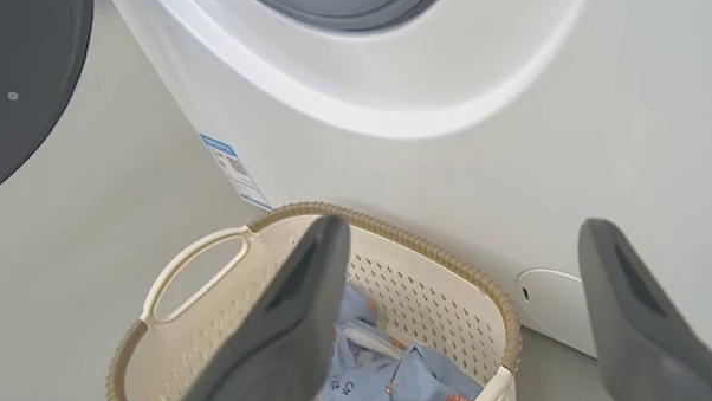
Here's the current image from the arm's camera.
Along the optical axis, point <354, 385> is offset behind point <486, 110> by 8.3 centimetres.
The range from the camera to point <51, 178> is 97.1 centimetres.
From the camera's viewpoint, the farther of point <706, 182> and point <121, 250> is point <121, 250>.
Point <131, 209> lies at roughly 84.3 centimetres from the camera.
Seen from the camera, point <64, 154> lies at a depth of 101.3 centimetres.
